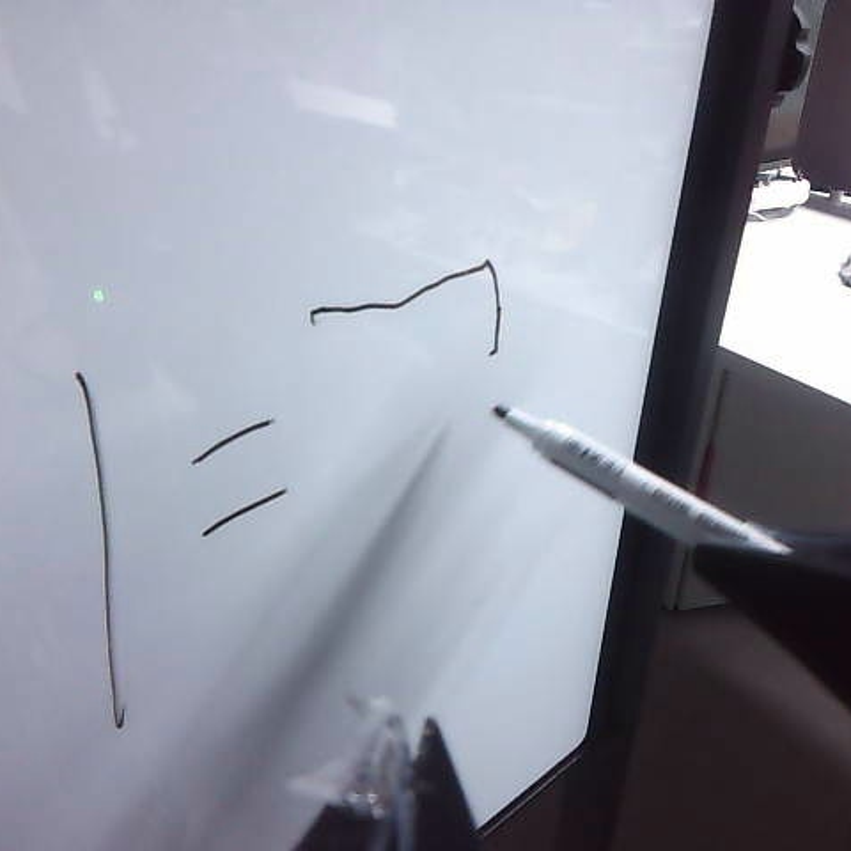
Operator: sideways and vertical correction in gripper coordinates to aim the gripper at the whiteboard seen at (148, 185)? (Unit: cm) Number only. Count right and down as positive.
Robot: (-7.6, -3.4)
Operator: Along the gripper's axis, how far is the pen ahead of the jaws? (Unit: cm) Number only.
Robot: 16.4
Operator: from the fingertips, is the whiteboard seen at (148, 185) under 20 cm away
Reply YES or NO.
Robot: YES
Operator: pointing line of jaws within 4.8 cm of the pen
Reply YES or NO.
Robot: NO
